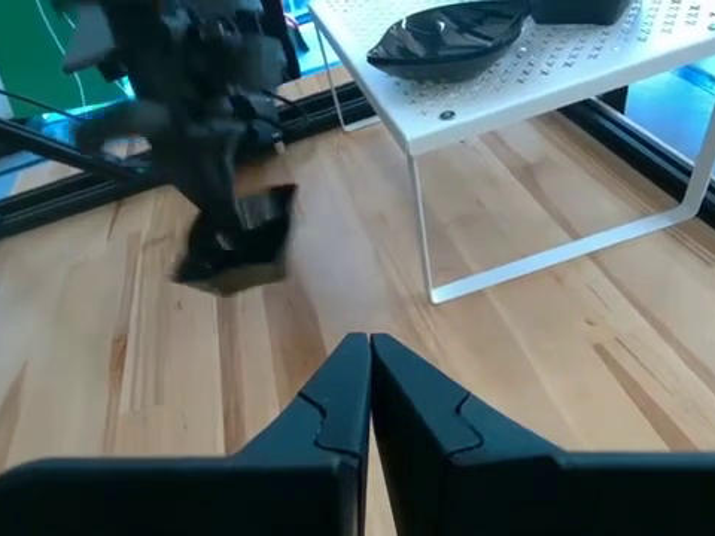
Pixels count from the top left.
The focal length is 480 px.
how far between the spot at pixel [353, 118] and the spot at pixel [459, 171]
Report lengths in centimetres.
18.5
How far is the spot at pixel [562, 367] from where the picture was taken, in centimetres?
33.7
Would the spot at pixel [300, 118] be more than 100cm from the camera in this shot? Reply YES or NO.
NO.
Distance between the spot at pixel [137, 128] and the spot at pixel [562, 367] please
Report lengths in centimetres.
31.3
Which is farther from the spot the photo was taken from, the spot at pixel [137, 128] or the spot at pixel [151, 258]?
spot at pixel [151, 258]
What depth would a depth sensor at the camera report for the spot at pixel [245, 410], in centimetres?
35.8
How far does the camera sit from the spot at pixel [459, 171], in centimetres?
50.9
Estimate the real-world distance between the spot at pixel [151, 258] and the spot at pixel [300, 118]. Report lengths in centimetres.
26.6
